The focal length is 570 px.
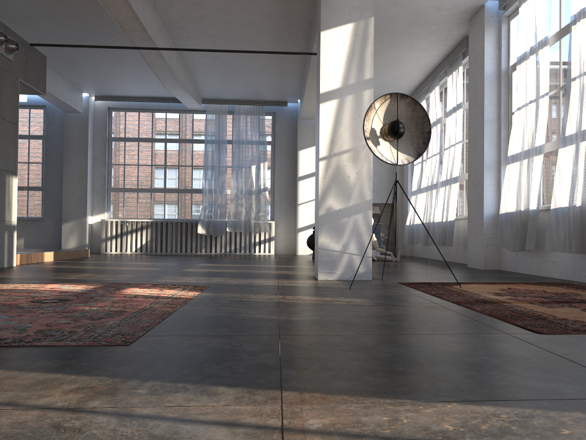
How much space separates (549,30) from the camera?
277 inches

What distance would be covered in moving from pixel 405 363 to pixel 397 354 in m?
0.16

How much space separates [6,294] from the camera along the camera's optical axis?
430 centimetres

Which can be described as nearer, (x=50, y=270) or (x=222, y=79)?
(x=50, y=270)

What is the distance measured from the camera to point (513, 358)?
2.14 meters

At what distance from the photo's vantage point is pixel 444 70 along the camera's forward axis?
11.6 meters

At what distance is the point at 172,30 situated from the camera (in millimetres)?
9891

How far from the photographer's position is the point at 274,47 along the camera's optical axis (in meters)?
10.6

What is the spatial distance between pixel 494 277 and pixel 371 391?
5.40 meters

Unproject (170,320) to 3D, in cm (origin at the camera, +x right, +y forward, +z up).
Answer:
(-67, 314, -55)

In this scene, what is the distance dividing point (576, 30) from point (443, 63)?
498cm

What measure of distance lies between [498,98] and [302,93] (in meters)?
5.66

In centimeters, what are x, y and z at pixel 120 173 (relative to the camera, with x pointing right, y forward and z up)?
(-441, 1492, 119)

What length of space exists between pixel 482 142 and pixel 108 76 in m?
8.46

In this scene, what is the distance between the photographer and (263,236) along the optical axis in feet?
48.1

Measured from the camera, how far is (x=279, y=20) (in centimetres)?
927

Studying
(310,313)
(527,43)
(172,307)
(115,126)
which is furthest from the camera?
(115,126)

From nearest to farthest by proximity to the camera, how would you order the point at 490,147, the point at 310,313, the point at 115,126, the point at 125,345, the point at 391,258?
the point at 125,345 < the point at 310,313 < the point at 490,147 < the point at 391,258 < the point at 115,126

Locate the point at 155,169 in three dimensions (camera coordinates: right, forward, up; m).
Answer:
(-3.54, 14.95, 1.30)

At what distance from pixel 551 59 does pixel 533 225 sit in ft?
6.90

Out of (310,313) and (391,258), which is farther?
(391,258)

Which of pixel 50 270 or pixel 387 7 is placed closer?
pixel 50 270

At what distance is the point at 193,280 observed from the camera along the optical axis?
19.5 feet
